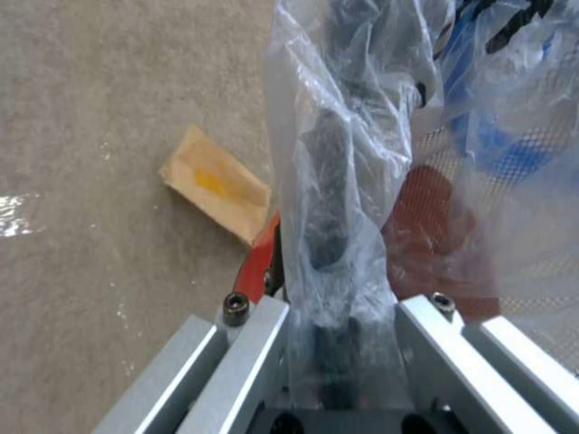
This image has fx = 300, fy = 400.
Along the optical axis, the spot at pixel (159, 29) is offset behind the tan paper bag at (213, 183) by 0.14 m.
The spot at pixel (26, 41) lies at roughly 0.45 m from the camera.
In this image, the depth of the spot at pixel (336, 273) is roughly 0.10 m.
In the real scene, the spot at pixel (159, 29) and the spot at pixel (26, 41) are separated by 0.20 m, point to point.
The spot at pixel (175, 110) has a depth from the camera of 0.52 m.
